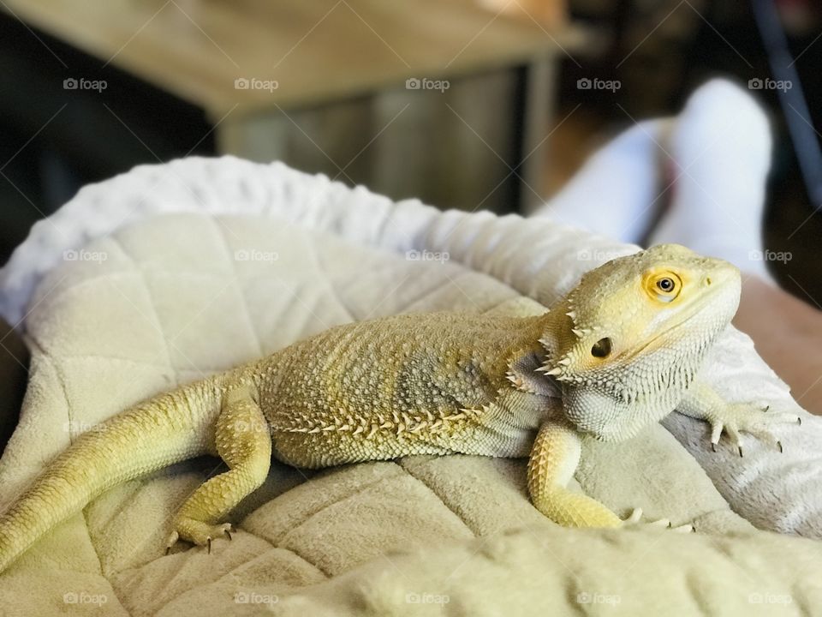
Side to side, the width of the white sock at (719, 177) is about 3.3 inches.
